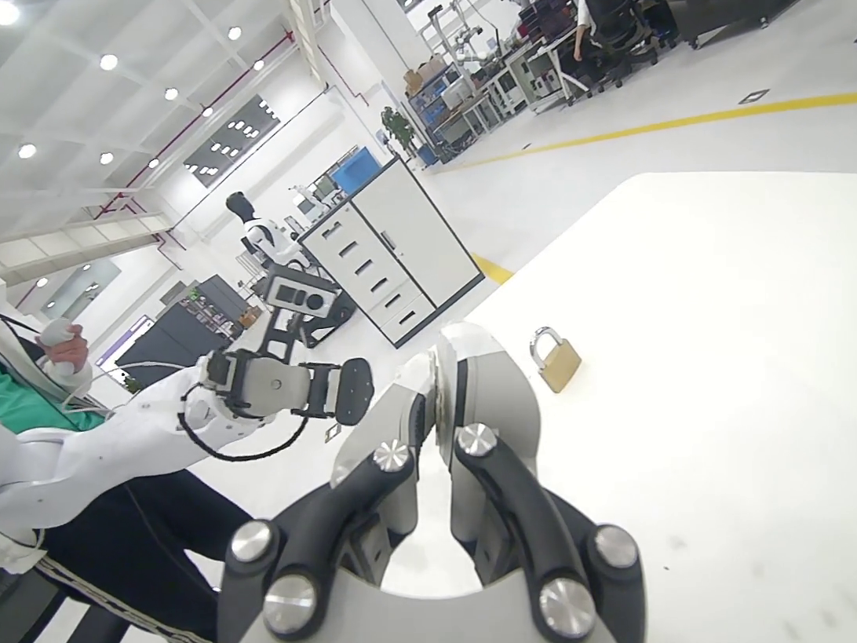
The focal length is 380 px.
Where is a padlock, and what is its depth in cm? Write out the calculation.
Position in the image: (561, 360)
Edges: (539, 368), (570, 343)
Apparent size = √((570 - 539)² + (368 - 343)²) = 40 px
Physical size ≈ 4.0 cm
Distance from the camera = focal length × physical size / apparent size = 380 × 4.0 / 40 = 38.0 cm
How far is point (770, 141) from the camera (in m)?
1.552
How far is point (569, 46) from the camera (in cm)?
381.9
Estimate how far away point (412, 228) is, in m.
1.926
